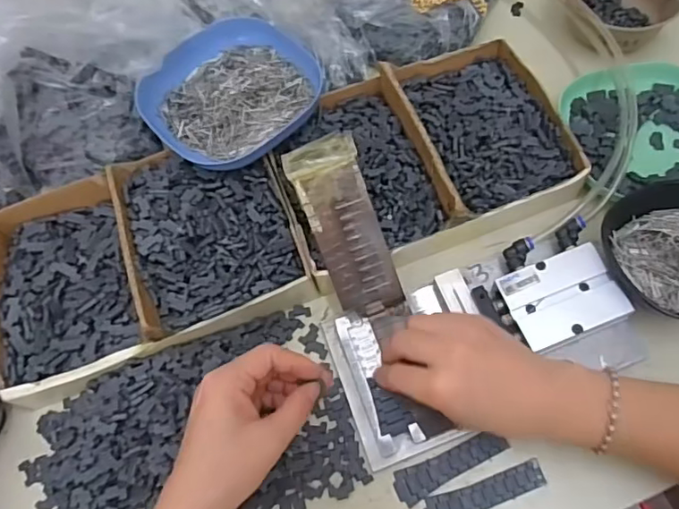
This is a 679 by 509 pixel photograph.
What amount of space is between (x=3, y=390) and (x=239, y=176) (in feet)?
0.759

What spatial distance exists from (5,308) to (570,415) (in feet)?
1.388

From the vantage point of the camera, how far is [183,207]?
0.457 m

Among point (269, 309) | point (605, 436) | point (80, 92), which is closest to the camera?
point (605, 436)

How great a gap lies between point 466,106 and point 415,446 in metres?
0.298

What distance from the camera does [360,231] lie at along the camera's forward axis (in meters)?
0.412

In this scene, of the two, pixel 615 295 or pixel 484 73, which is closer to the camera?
pixel 615 295

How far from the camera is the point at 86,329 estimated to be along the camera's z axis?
445mm

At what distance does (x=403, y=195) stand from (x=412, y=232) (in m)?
0.035

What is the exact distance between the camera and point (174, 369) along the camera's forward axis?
1.350 ft

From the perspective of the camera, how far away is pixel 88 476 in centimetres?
39.9

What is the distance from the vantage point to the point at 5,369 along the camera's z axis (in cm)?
42.2

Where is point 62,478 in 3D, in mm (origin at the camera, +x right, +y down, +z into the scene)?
(-195, 158, 405)

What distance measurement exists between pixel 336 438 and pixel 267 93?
0.965 feet

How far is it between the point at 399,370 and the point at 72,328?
0.859 feet

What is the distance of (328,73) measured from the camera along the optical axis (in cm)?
49.2

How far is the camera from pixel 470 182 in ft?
1.437

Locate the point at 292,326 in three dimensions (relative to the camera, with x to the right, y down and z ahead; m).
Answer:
(-0.037, 0.058, 0.446)

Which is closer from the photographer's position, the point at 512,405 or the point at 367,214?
the point at 512,405

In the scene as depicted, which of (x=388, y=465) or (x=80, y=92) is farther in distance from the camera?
(x=80, y=92)

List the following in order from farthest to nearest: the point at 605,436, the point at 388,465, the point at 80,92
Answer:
the point at 80,92 > the point at 388,465 > the point at 605,436

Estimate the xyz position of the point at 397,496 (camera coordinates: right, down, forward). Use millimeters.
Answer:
(41, 169, 383)

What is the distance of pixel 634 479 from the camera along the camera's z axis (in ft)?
1.155
